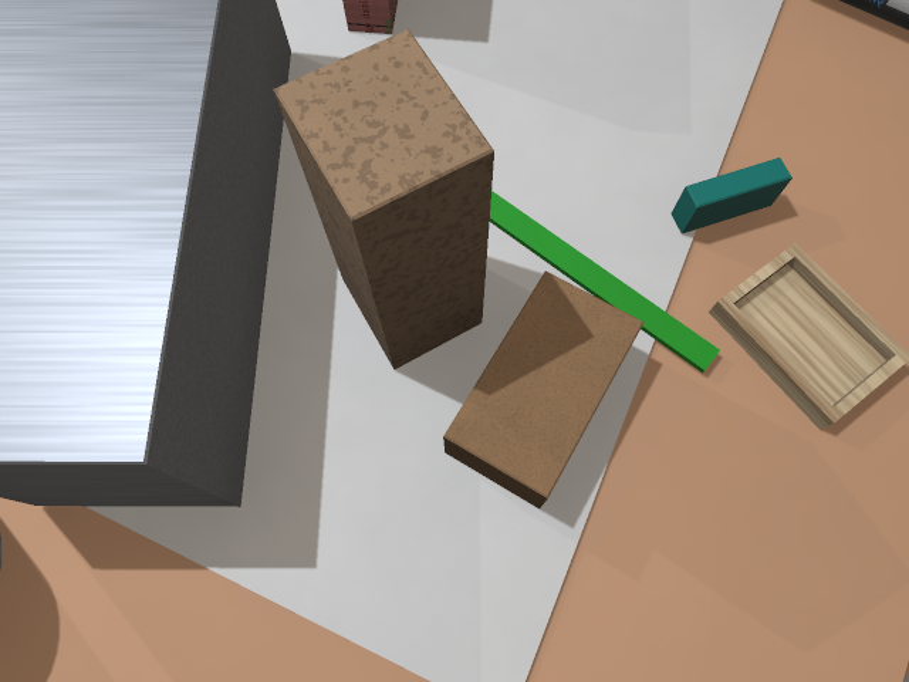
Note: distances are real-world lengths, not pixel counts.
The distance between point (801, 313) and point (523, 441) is 15.7 centimetres.
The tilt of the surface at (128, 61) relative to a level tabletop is 0°.
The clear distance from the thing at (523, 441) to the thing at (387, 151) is 1.7 centimetres.
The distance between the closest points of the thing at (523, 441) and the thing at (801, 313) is 4.6 centimetres.
